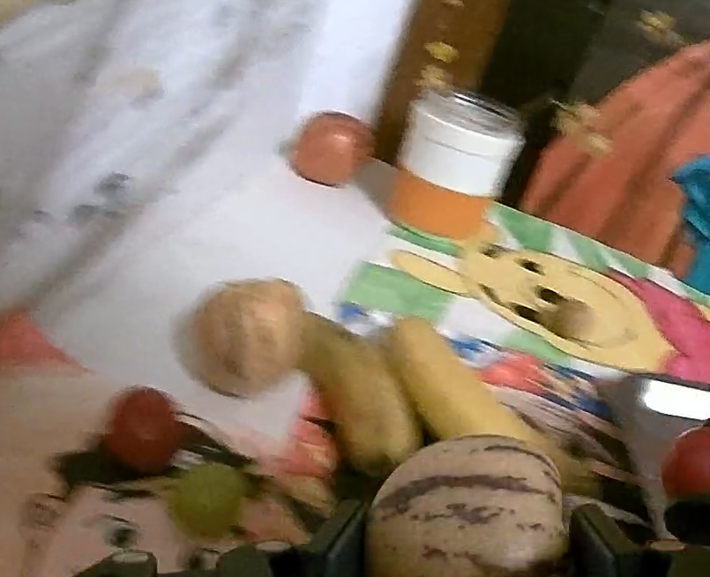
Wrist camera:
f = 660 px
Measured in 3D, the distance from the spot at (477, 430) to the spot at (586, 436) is 94 mm.
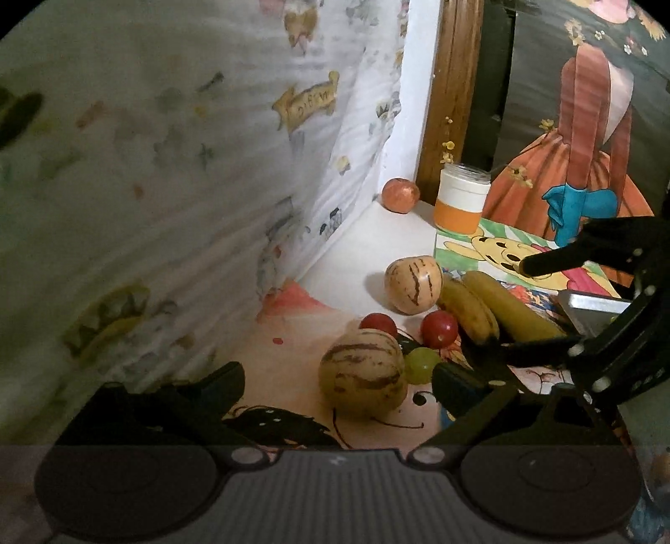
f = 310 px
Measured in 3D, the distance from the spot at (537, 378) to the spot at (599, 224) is 136 mm.
